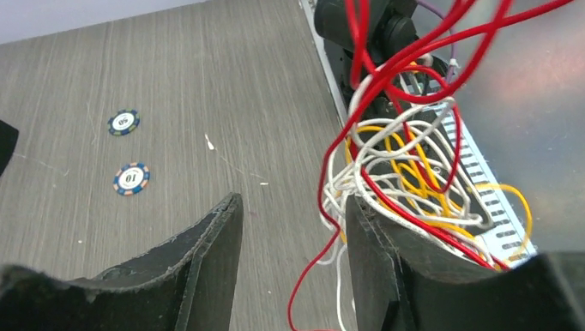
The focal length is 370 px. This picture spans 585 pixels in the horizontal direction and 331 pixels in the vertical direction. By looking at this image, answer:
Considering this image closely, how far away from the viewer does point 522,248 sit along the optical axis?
1.046 ft

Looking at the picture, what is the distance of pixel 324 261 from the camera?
0.34 metres

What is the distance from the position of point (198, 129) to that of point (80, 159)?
0.14m

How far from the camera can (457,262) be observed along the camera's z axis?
78mm

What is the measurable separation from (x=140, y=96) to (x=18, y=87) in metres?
0.19

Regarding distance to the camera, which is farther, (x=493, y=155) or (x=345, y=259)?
(x=493, y=155)

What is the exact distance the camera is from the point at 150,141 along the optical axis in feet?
1.45

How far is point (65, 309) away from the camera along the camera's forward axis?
0.04m

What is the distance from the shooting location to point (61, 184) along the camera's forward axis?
425 millimetres

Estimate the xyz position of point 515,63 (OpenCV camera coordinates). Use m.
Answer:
(0.271, -0.124, 0.433)

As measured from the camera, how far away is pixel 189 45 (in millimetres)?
528

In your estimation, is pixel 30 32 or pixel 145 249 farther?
pixel 30 32

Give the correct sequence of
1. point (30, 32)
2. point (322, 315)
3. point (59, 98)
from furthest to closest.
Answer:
point (30, 32) → point (59, 98) → point (322, 315)

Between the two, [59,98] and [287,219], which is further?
[59,98]

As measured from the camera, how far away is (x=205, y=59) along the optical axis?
1.669ft

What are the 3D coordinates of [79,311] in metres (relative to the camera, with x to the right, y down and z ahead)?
(-0.025, 0.017, 0.044)

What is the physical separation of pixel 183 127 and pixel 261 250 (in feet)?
0.61

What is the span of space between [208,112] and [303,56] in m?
0.15

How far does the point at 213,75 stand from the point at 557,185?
411 mm

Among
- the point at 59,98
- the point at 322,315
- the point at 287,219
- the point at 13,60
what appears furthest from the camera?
the point at 13,60

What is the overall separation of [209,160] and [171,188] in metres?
0.05

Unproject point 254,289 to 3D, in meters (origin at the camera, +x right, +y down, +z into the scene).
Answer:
(-0.034, 0.110, 0.334)

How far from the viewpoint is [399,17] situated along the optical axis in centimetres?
31.5
